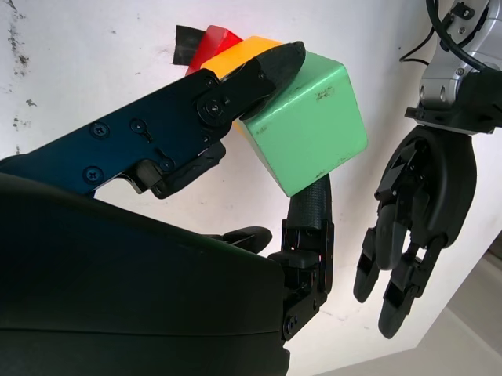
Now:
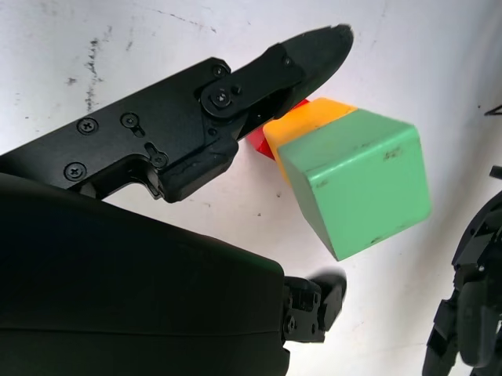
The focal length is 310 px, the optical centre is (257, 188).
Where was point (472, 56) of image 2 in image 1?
[391, 5]
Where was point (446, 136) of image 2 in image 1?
[371, 81]
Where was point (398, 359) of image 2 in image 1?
[335, 278]
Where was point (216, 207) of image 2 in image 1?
hidden
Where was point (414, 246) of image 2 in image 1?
[346, 181]
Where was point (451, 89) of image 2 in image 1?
[374, 37]
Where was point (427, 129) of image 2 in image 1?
[355, 74]
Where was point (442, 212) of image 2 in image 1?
[369, 150]
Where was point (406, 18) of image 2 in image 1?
out of view
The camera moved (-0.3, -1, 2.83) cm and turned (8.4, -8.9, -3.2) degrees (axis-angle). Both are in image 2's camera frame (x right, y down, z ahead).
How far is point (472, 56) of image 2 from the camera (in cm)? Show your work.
Match in image 1: (391, 5)
Lens distortion: small
Corrected for the turn = (391, 5) rotated by (-8.4, 8.9, 3.2) degrees = (449, 59)
Disparity in x = 449 - 472 = -23 px
Pixels from centre = 449 - 257 = 192 px
Depth = (focal length * move right - pixels from centre * move ahead) / disparity = (310 * (-0.3) - 192 * 2.83) / (-23) = (-93 - 543.36) / (-23) = -636.36 / (-23) = 27.7 cm
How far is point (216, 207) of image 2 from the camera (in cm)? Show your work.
Match in image 1: hidden, so can't triangulate
Depth: about 28.1 cm
